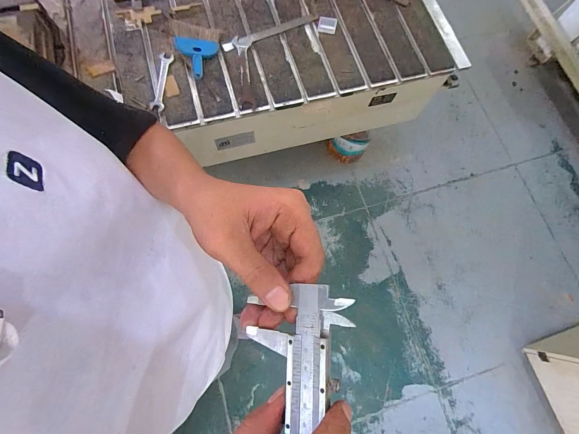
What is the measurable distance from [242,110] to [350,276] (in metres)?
1.001

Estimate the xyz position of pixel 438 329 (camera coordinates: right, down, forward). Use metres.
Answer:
(0.714, 0.537, 1.426)

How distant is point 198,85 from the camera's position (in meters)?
0.845

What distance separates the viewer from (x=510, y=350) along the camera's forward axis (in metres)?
1.405

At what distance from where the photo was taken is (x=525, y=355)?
4.453ft

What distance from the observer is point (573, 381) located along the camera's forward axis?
1144 millimetres

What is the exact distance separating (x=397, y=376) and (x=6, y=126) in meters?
1.580

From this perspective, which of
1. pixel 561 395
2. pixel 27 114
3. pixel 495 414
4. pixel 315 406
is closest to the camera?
pixel 315 406

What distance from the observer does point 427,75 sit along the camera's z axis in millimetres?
912

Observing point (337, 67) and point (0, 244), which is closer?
point (0, 244)

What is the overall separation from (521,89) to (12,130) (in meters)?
2.519

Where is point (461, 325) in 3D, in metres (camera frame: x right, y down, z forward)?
(0.829, 0.525, 1.437)

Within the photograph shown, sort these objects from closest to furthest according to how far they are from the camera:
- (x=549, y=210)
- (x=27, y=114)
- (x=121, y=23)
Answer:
(x=27, y=114), (x=121, y=23), (x=549, y=210)

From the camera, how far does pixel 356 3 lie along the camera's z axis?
38.29 inches

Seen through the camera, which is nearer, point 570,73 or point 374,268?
point 374,268

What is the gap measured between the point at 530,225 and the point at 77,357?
2.039 m

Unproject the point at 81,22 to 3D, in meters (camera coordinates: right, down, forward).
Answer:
(-0.629, -0.589, 0.892)

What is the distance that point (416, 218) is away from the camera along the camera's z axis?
157.7cm

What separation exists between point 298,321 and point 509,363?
170.1 centimetres

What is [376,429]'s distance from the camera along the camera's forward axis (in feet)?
4.295

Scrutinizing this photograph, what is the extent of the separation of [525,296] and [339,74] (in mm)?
1445

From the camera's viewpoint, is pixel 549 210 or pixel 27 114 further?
pixel 549 210

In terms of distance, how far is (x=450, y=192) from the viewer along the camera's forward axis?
1.640m
